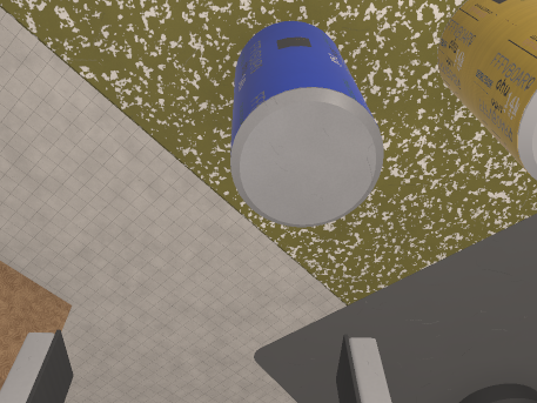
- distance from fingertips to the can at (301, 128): 12 centimetres.
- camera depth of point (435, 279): 41 centimetres.
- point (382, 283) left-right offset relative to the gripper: 12 centimetres to the right.
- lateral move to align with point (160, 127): 5 centimetres to the left.
